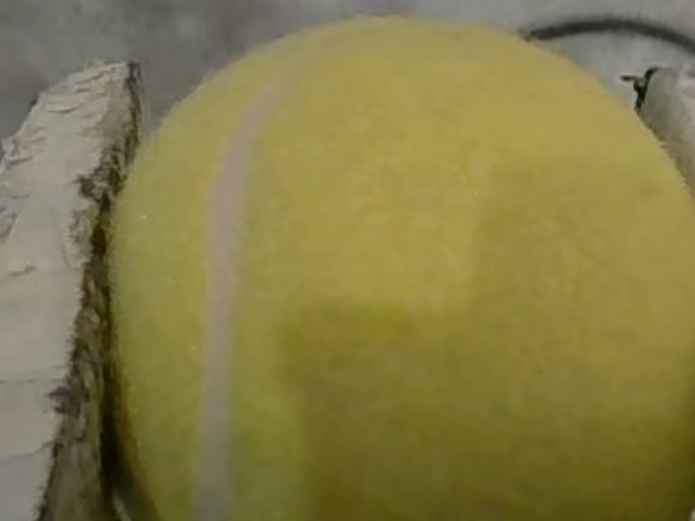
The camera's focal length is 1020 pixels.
Find the real distance, not the image one, between pixel column 216, row 53 and pixel column 193, row 0. Round it.
Answer: 1 in
Depth reading at pixel column 216, row 53?
A. 19 in
B. 12 in
C. 31 in
Answer: A.
Camera distance of pixel column 214, row 34?
A. 19 in
B. 54 in
C. 32 in
D. 11 in
Answer: A.
the depth at pixel column 192, row 49?
A. 29 in
B. 19 in
Answer: B.
